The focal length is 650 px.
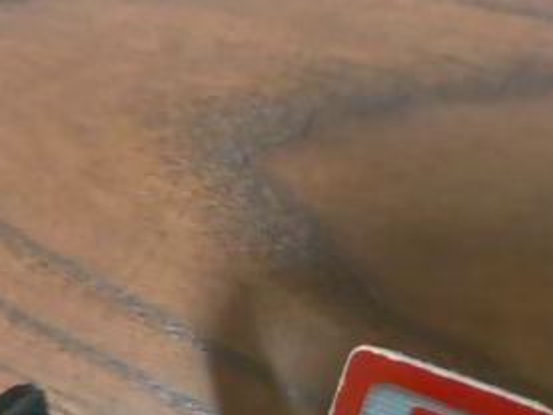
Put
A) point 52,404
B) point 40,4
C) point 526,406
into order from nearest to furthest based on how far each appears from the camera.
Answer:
point 526,406, point 52,404, point 40,4

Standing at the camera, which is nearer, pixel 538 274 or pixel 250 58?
pixel 538 274

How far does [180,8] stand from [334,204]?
0.062 m

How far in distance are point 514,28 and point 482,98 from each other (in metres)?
0.017

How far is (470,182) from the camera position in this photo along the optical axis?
125 millimetres

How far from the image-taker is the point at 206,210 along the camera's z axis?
0.138 m

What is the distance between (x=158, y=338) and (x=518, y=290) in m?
0.071

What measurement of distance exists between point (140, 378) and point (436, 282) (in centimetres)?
6.2

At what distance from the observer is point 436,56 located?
13.3cm

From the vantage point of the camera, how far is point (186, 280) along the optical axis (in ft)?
0.446

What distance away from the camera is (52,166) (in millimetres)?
152

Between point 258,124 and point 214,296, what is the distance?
1.48 inches

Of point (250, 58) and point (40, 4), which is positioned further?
point (40, 4)

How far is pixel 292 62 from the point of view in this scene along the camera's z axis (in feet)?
0.464

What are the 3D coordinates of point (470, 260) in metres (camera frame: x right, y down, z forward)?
(0.037, 0.010, 0.121)

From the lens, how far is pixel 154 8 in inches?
6.11

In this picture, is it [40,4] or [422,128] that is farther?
[40,4]

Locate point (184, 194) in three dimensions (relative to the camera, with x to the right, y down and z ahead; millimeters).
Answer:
(-19, -3, 141)

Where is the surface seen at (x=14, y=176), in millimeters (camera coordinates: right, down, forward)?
(-61, -7, 154)

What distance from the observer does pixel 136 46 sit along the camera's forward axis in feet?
0.504

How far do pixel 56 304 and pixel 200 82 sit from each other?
0.058 meters

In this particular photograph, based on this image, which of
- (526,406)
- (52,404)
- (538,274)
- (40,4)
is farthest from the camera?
(40,4)

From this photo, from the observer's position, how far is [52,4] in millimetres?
164
